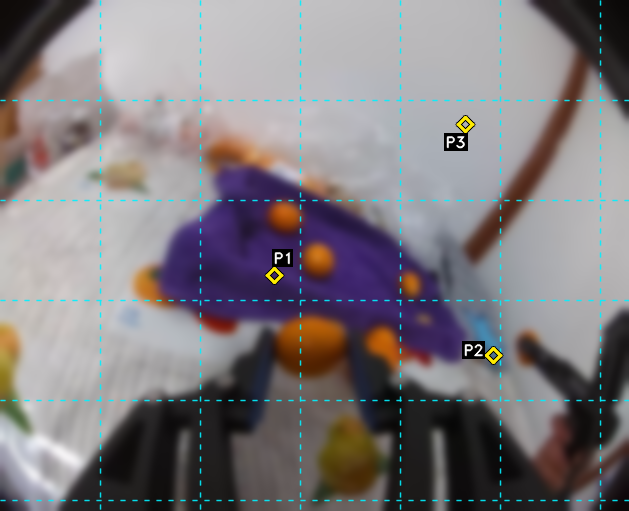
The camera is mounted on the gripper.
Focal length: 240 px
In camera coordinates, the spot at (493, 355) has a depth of 0.35 metres.
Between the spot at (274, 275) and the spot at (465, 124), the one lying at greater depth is the spot at (465, 124).
